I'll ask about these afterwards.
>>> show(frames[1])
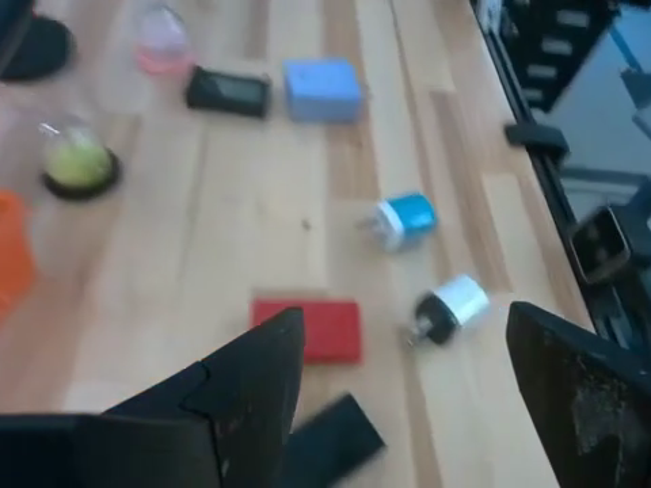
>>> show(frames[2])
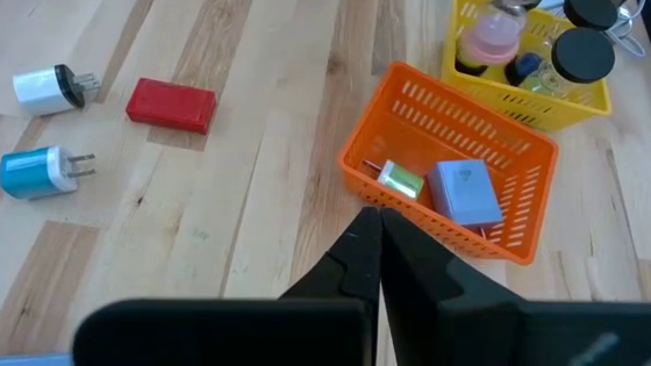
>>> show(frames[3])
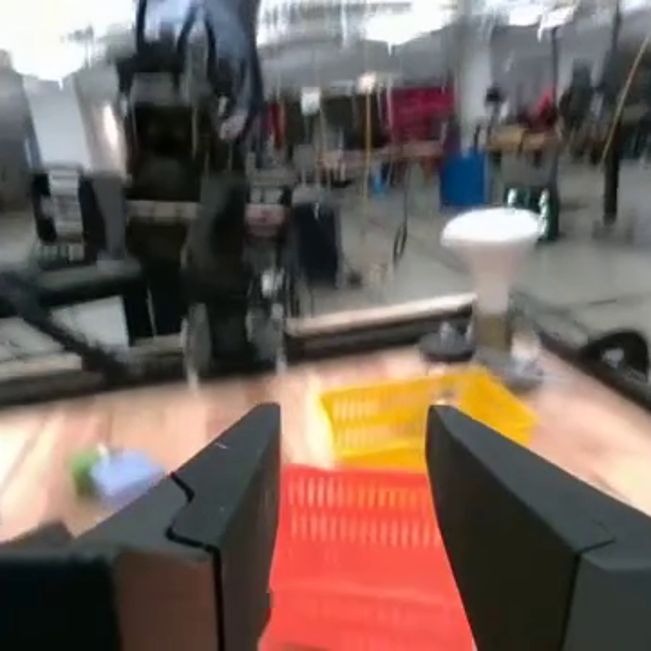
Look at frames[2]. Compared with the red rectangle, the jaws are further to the right in the image.
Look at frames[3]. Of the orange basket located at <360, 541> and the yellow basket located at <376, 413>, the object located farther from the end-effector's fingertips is the yellow basket.
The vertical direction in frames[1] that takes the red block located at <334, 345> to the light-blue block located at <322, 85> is up.
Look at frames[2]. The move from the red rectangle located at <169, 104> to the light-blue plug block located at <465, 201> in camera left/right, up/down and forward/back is 23.8 cm right, 7.7 cm down and 0.5 cm back.
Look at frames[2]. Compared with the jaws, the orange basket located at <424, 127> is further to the right in the image.
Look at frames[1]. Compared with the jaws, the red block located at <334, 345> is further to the left in the image.
